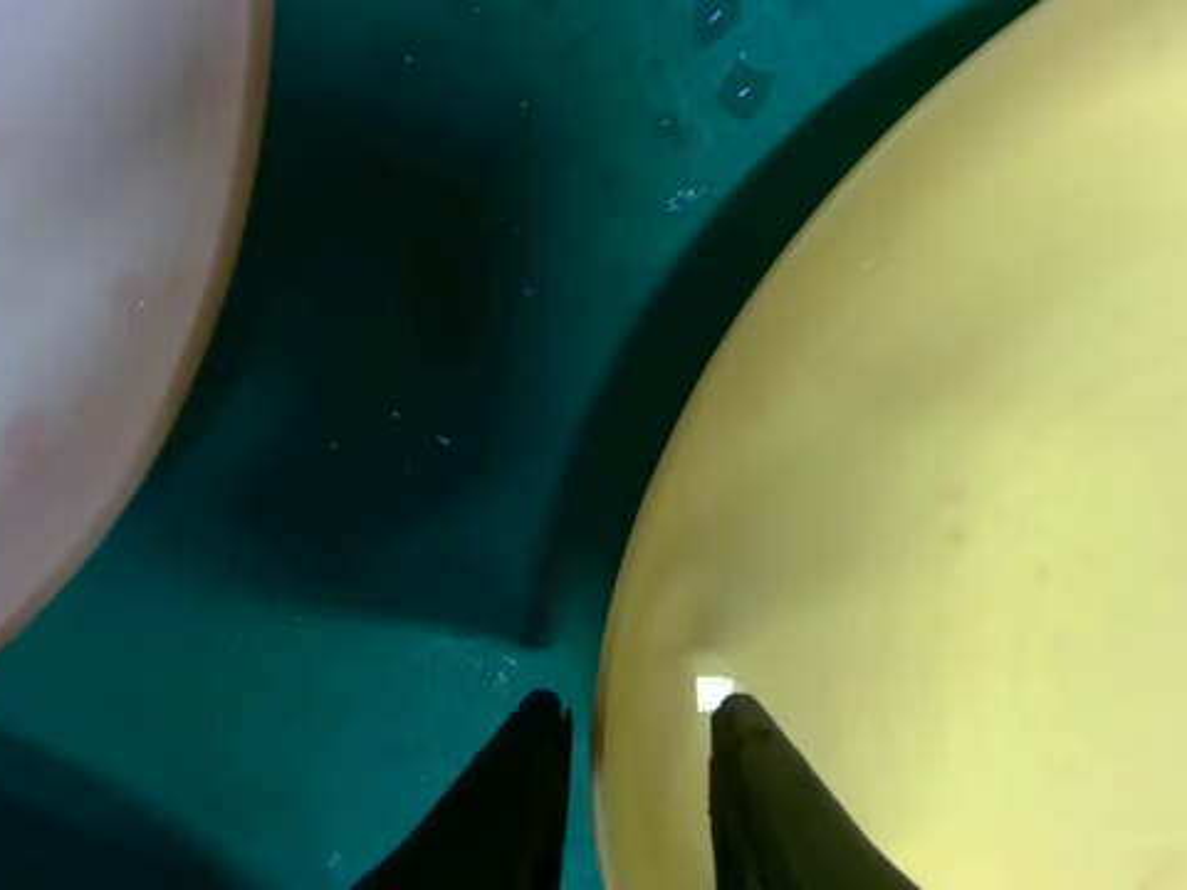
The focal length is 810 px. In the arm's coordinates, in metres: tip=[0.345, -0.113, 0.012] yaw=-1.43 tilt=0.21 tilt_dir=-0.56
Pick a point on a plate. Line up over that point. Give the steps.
Plate: pixel (1034, 446)
Going straight down, the gripper lands at: (627, 702)
Gap right in the picture ≈ 0.051 m
Gap up in the picture ≈ 0.032 m
Picture right, in the arm's axes = (cos(yaw), sin(yaw)) = (cos(-1.43), sin(-1.43)) = (0.140, -0.990)
Picture up, in the arm's axes = (-sin(yaw), cos(yaw)) = (0.990, 0.140)
Move = gap right × picture right + gap up × picture up = 0.051 × (0.140, -0.990) + 0.032 × (0.990, 0.140) = (0.039, -0.046) m
New position = tip + move = (0.345, -0.113) + (0.039, -0.046) = (0.384, -0.159) m
Length of the move = √(0.039² + (-0.046)²) = 0.060 m
Lined up already (within 0.02 m)? 0.060 ≥ 0.02, so no
